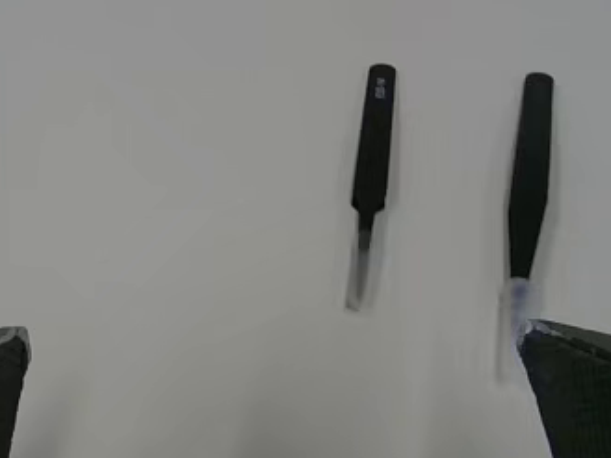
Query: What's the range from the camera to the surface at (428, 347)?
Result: It's roughly 158 mm from the lens.
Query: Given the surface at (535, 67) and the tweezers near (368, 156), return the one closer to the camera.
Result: The tweezers near (368, 156) is nearer the lens.
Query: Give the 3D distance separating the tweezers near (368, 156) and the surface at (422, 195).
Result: I'd say 20 mm.
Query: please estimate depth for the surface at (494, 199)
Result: The surface at (494, 199) sits about 196 mm away.
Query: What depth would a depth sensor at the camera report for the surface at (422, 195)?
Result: Depth: 197 mm.
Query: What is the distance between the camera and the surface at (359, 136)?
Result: I'd say 217 mm.
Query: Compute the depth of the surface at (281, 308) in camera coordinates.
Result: The surface at (281, 308) sits about 166 mm away.
